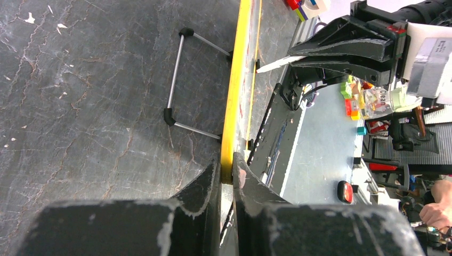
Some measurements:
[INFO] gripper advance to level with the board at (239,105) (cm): 1.7
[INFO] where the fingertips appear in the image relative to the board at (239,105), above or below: below
